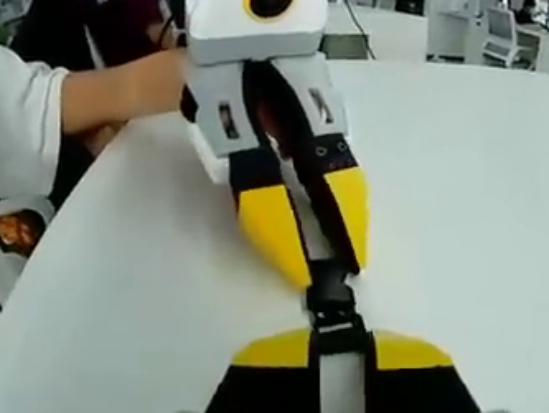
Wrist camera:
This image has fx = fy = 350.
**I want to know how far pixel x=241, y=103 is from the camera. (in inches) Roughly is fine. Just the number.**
7

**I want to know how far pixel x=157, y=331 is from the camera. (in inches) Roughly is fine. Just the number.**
5

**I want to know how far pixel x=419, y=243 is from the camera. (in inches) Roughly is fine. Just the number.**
7

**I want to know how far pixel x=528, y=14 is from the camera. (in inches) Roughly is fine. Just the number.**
142

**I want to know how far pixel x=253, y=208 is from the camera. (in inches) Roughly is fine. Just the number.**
6

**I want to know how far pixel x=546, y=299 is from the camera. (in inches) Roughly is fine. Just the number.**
5

